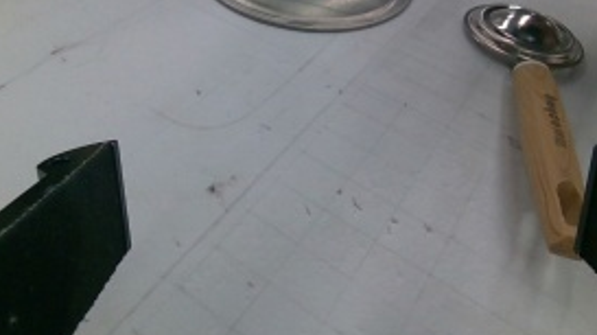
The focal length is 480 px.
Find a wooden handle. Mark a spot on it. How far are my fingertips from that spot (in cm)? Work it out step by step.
Where the fingertips would meet: pixel (344, 167), depth ≈ 11.4 cm
Wooden handle: pixel (554, 167), depth ≈ 19.0 cm
Forward = object depth − fingertip depth = 19.0 − 11.4 = 7.6 cm
Right of the fingertips ≈ 9.1 cm
Down from the fingertips ≈ 0.5 cm
Total distance = √(forward² + right² + down²) = √(7.6² + 9.1² + 0.5²) = 11.9 cm
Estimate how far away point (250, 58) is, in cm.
25.6
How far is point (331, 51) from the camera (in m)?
0.267
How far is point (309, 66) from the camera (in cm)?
25.6
